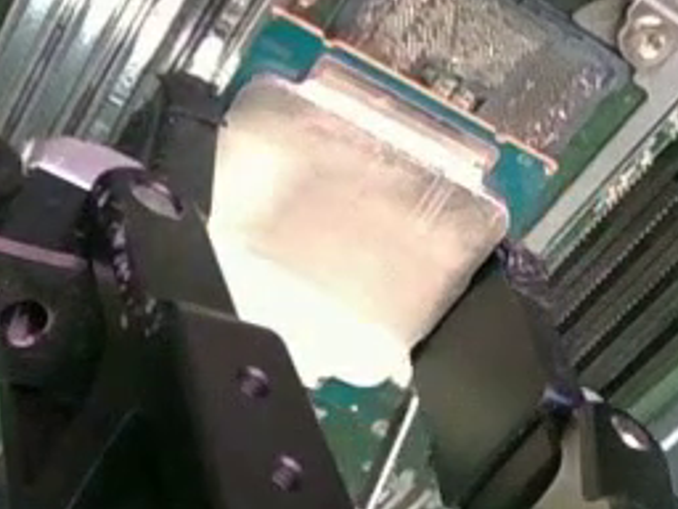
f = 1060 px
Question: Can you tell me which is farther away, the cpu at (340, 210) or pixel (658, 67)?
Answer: pixel (658, 67)

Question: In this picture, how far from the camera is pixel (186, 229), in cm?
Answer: 11.0 cm

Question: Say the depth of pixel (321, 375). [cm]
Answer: 16.0 cm

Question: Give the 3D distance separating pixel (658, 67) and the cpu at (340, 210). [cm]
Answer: 8.3 cm

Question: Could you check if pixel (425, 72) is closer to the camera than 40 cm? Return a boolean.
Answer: true

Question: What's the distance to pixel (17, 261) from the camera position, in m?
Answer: 0.099 m

